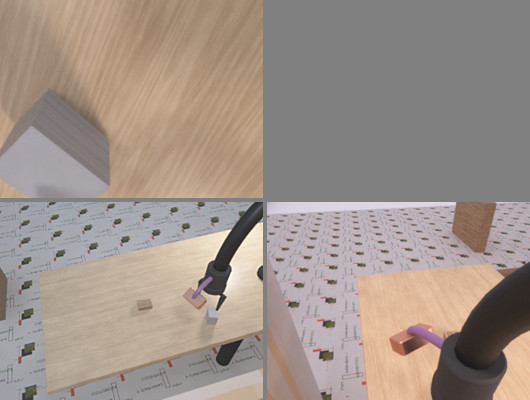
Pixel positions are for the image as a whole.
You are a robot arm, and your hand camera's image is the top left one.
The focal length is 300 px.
(1) distance camera the block located at (55, 158)
[A] 0.130 m [B] 0.086 m
Solution: A
(2) Tell me how far into the scene pixel (34, 162) sits, measured from the camera.
[A] 0.130 m [B] 0.032 m [C] 0.065 m
Solution: A
(3) How much distance separates the camera from pixel (182, 191)?
[A] 0.091 m [B] 0.432 m [C] 0.199 m
Solution: C
